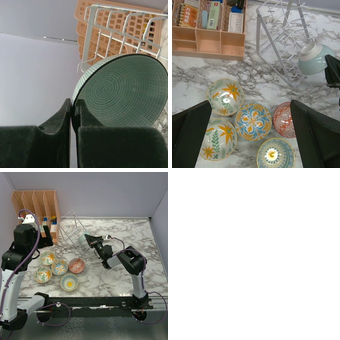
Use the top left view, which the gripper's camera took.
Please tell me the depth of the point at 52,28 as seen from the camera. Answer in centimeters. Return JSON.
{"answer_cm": 68}
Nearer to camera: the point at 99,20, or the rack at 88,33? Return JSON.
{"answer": "rack at 88,33"}
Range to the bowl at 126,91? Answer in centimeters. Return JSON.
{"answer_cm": 18}
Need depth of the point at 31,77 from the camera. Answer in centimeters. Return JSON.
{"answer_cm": 74}
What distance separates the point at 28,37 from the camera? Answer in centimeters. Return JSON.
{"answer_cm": 80}
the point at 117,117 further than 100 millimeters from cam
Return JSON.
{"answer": true}
